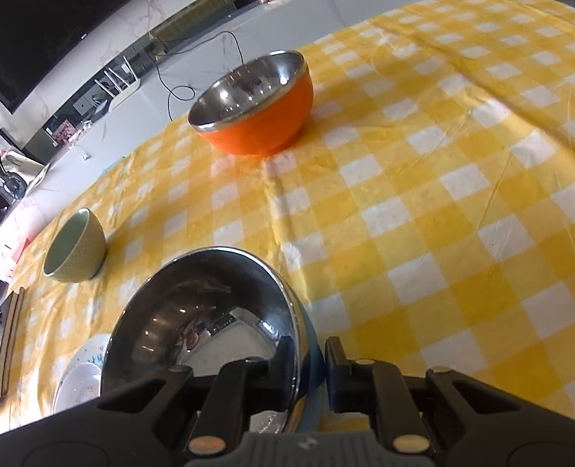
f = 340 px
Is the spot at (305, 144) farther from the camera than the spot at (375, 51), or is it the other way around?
The spot at (375, 51)
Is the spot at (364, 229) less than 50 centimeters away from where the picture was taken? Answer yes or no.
Yes
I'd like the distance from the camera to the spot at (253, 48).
137.8 centimeters
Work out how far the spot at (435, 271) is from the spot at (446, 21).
40.4 centimeters
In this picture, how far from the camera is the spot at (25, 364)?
36.4 centimeters
